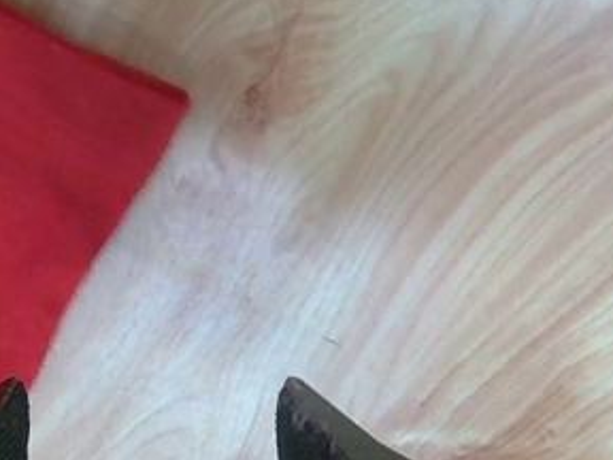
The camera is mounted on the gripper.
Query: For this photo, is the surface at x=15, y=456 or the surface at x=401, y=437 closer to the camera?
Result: surface at x=15, y=456
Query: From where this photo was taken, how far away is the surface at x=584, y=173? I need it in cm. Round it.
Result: 16
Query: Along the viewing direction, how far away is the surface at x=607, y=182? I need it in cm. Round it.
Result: 16
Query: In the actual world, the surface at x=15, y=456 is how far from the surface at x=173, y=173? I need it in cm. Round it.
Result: 6
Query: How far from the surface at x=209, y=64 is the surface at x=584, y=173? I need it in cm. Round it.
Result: 7
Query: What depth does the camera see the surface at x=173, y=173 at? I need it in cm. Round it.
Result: 16
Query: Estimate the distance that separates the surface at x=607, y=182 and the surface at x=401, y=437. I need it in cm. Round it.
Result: 7
